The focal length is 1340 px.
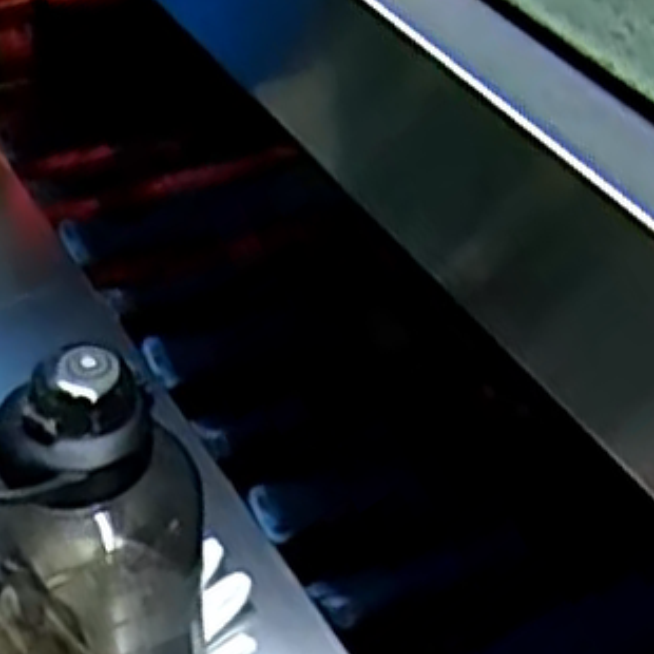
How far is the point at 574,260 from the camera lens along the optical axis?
70.7 cm

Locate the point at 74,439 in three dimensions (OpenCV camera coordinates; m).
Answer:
(-0.118, 0.053, 0.629)

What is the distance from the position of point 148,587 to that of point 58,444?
0.148 meters

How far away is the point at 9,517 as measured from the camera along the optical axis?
2.280 feet

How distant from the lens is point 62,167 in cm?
129.0

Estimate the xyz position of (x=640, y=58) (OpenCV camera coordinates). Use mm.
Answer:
(114, -98, 493)

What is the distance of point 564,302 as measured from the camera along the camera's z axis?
2.363 ft

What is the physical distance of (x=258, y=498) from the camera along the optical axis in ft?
3.045

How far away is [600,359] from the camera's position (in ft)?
2.413

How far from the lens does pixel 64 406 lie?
24.81 inches

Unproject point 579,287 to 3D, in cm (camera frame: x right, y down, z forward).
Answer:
(13.4, -2.1, 71.6)

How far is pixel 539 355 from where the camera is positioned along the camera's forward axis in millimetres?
735

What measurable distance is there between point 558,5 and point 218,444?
522mm

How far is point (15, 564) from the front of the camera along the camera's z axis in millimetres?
662
